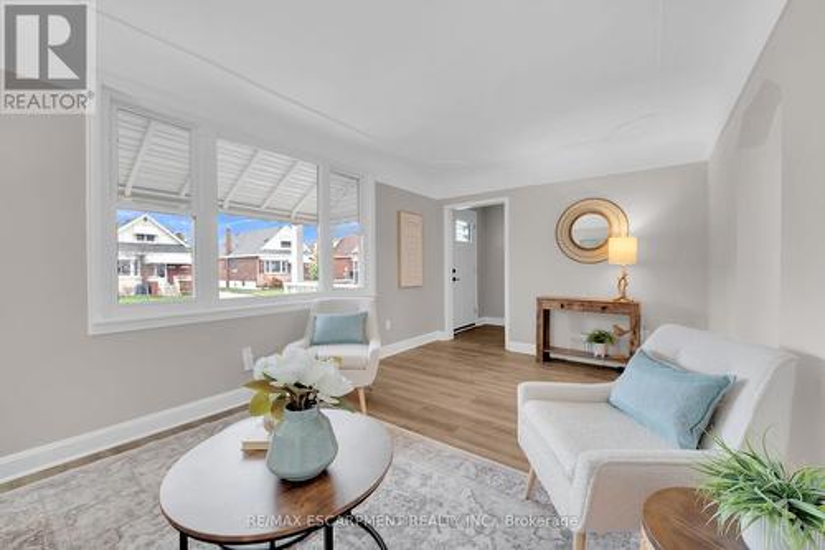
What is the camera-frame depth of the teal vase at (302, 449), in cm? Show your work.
Edge pixels: (302, 410), (302, 482)
Actual size parallel to the image plane ≈ 21.8 cm
Size in pixels = 482 − 410 = 72 px
Focal length ≈ 340 px
Depth = focal length × actual size / size in pixels = 340 × 21.8 / 72 = 102.9 cm
